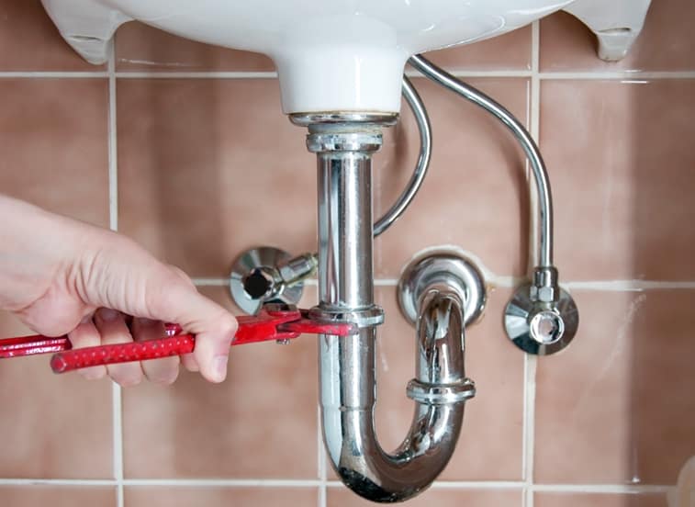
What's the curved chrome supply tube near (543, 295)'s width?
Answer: 1.1 cm.
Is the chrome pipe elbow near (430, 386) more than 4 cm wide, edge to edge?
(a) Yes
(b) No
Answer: (a) Yes
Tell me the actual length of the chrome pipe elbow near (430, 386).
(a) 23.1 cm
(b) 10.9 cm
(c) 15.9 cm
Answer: (c) 15.9 cm
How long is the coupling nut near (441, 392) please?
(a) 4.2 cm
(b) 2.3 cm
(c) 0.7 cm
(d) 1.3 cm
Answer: (a) 4.2 cm
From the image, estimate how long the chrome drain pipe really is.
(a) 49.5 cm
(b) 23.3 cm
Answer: (b) 23.3 cm
